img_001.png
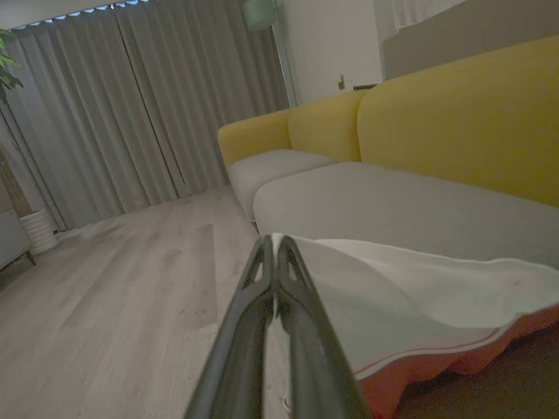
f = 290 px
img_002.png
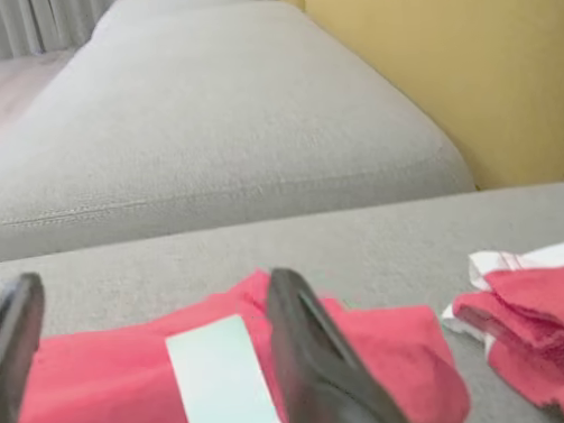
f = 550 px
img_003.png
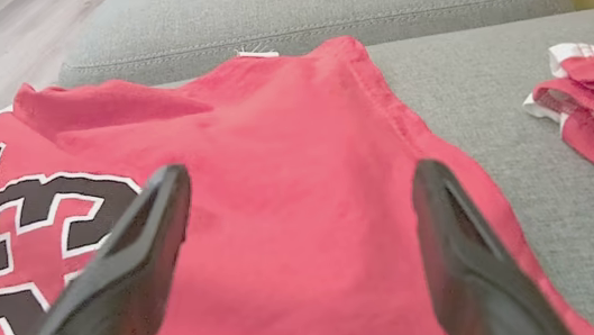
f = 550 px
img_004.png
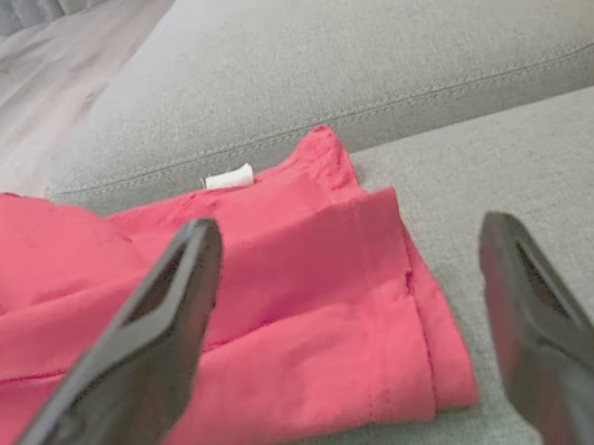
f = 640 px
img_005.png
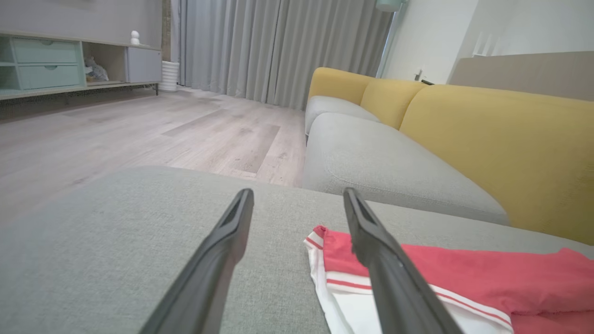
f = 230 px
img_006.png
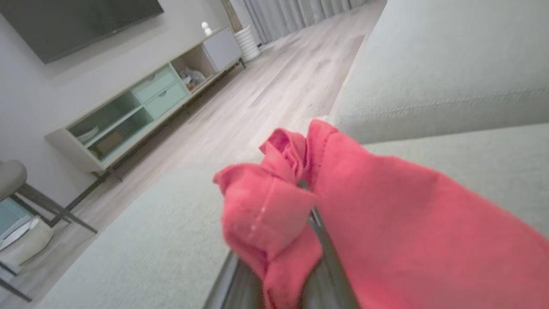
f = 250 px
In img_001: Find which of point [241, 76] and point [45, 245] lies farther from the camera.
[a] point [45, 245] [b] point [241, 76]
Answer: b
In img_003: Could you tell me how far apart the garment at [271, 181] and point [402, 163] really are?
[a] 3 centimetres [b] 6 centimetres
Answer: b
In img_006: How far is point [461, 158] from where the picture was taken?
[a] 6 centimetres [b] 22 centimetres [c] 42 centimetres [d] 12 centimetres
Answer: b
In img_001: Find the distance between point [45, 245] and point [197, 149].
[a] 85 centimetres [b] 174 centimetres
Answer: b
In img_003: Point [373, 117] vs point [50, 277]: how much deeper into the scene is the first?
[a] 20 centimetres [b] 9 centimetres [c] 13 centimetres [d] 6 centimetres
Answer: d
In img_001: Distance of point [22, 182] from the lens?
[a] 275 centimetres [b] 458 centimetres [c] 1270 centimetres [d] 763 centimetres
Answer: a
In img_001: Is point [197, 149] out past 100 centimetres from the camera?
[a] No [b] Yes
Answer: b
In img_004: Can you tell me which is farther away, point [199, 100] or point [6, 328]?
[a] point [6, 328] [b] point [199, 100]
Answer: b
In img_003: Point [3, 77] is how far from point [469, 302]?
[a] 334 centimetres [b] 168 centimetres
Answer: b
